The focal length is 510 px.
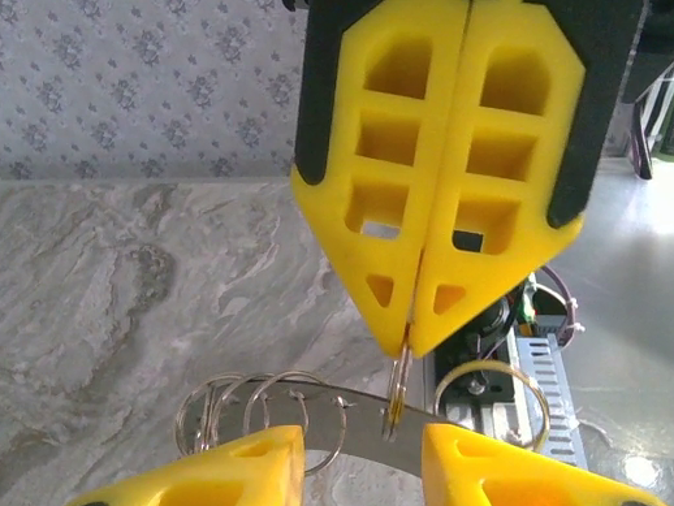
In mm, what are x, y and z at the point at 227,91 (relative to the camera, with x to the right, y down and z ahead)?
(-154, -227, 727)

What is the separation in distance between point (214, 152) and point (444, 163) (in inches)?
29.83

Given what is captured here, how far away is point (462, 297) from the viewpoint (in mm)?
90

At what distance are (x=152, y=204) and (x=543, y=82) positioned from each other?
2.252 ft

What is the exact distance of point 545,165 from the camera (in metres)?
0.083

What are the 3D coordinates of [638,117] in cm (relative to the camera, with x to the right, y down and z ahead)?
(39.1, -17.6, 64.8)

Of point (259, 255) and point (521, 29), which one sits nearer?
point (521, 29)

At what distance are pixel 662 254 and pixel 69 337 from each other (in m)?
0.654

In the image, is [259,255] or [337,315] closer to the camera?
[337,315]

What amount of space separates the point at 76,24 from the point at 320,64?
2.434 ft

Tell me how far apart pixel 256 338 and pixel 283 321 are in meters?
0.032

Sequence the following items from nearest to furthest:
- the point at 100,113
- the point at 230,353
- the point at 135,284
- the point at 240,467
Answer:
the point at 240,467, the point at 230,353, the point at 135,284, the point at 100,113

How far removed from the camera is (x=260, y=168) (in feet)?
2.656

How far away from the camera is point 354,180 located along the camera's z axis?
0.292ft

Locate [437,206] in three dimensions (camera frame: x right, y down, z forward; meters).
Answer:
(0.017, -0.008, 0.087)

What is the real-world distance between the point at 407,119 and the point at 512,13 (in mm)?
23

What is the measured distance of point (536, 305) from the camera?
52.3 cm

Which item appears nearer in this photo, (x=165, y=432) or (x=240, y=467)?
(x=240, y=467)

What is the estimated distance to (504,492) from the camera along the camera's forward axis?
69mm

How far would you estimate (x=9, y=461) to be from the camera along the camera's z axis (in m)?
0.447

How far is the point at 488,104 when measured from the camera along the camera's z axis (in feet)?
0.305

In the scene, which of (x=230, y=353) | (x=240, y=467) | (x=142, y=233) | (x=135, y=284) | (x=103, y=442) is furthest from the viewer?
(x=142, y=233)

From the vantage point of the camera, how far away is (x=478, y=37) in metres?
0.081
